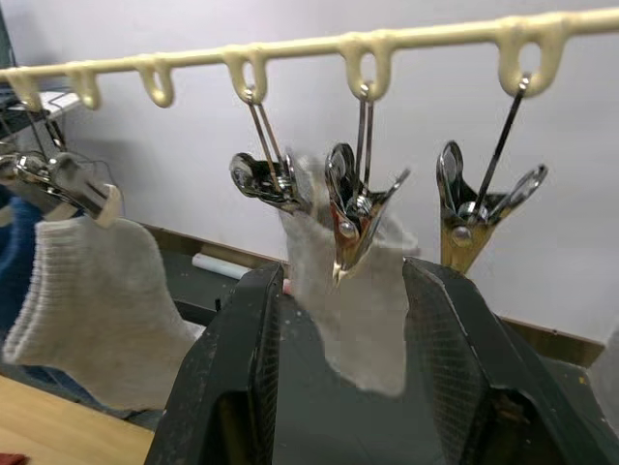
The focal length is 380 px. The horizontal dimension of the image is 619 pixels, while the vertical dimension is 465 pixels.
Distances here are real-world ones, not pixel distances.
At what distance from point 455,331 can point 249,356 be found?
38 mm

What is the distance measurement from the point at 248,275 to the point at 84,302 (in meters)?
0.154

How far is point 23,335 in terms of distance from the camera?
7.06 inches

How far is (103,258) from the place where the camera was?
0.204m

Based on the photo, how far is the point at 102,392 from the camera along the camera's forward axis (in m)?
0.234

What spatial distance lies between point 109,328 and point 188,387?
0.188 m

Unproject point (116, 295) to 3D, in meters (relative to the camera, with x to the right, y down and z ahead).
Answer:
(-0.110, 0.033, 0.215)

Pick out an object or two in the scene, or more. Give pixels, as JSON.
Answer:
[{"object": "grey sock", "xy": [360, 296]}]

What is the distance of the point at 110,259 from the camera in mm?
209

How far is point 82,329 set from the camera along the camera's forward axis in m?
0.205

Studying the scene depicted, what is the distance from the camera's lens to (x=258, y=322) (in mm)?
72

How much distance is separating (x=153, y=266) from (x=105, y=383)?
0.077m

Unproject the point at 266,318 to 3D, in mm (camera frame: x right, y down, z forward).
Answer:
(-9, 16, 74)

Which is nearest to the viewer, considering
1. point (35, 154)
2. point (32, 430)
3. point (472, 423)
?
point (472, 423)

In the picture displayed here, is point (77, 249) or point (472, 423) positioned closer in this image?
point (472, 423)

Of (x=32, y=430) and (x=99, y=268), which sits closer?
(x=99, y=268)

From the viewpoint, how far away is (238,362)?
0.064 meters

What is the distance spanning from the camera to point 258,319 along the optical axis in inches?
2.86
